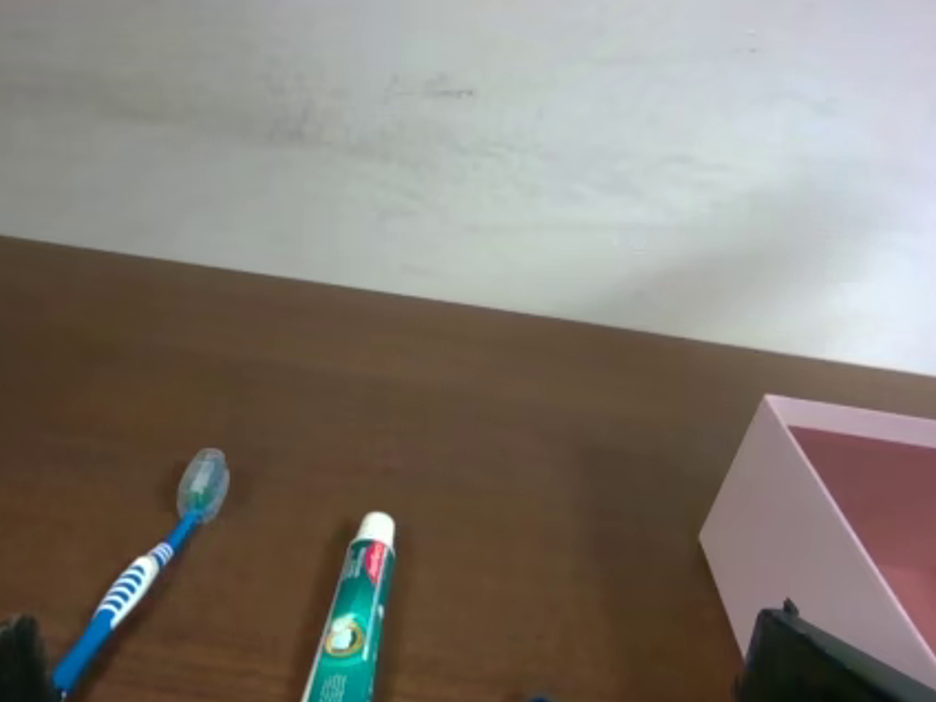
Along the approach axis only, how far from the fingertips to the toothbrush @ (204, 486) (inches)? Roughly 8.8 in.
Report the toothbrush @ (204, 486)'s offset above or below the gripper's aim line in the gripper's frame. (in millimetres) In the gripper frame, the vertical correction needed to align with the toothbrush @ (204, 486) is 119 mm down.
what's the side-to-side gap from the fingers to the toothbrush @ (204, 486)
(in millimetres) 97 mm left to line up with the toothbrush @ (204, 486).
